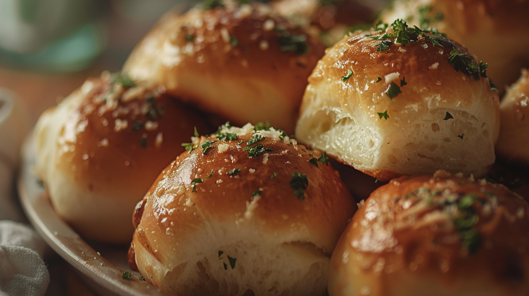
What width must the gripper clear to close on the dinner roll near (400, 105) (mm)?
64 mm
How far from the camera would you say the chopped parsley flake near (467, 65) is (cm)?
22.9 cm
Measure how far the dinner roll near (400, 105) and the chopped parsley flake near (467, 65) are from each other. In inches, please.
1.1 in
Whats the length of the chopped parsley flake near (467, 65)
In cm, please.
1.3 cm
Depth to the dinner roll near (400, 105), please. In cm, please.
22.3 cm
